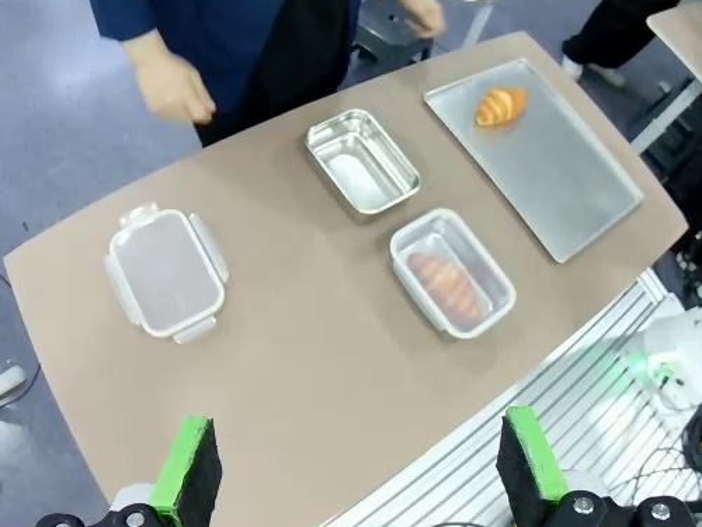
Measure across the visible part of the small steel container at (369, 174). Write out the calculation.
Real span ≈ 18.0 cm
Edges: (329, 120), (393, 205)
Span in pixels = √((393 − 329)² + (205 − 120)²) = 106 px
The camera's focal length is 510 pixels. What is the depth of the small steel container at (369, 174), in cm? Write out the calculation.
Distance = focal length × real span ÷ span in pixels = 510 × 18.0 ÷ 106 = 86.6 cm
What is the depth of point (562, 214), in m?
0.89
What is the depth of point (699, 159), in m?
2.22
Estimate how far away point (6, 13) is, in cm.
193.9
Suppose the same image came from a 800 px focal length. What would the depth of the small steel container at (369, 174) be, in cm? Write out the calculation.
Distance = focal length × real span ÷ span in pixels = 800 × 18.0 ÷ 106 = 135.8 cm
